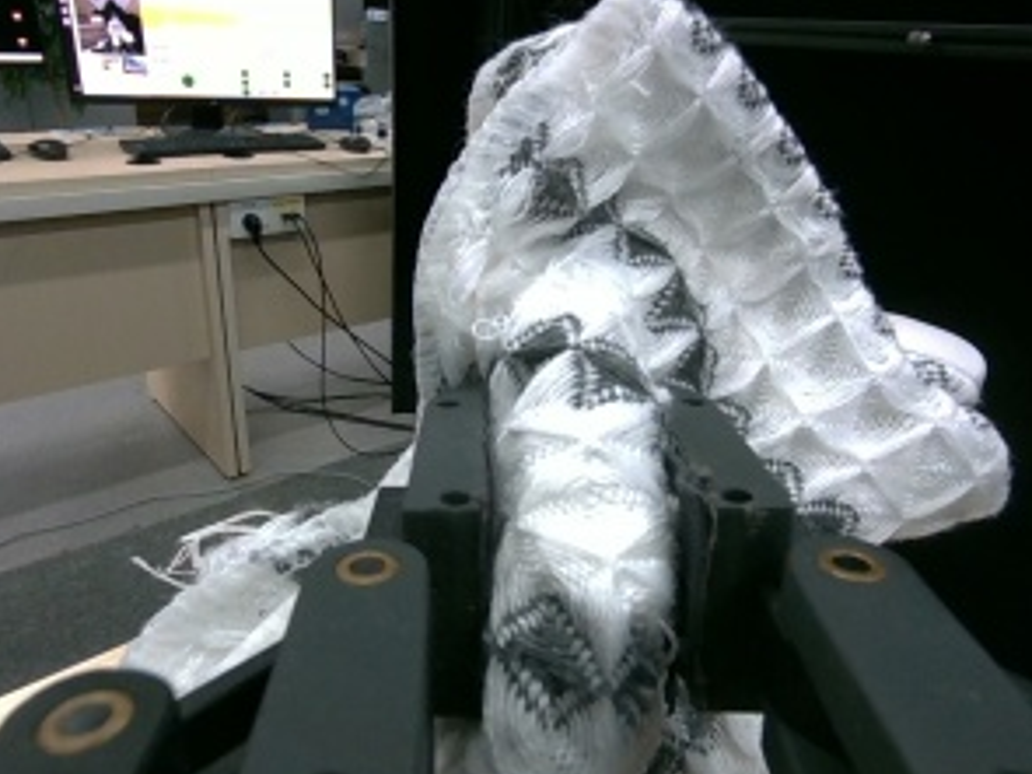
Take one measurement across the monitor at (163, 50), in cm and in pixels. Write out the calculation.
Actual span: about 58.7 cm
Edges: (64, 50), (334, 50)
Apparent span = 334 - 64 = 270 px
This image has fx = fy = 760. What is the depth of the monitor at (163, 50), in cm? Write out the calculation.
Depth = focal length * actual span / apparent span = 760 * 58.7 / 270 = 165.2 cm
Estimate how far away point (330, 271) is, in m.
1.747
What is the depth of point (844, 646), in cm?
6.1
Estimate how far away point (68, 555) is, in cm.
155.0
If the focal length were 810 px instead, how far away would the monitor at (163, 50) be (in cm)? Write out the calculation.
Depth = focal length * actual span / apparent span = 810 * 58.7 / 270 = 176.1 cm
